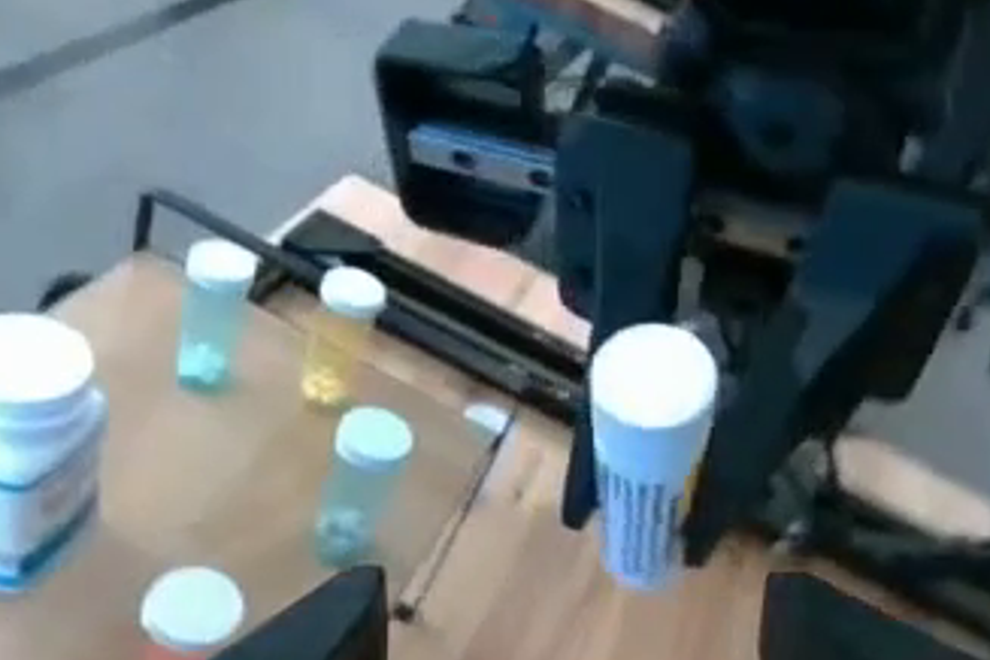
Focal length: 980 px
Measured from the fingertips, the small bottle seen at (x=352, y=289) is 0.319 meters away.
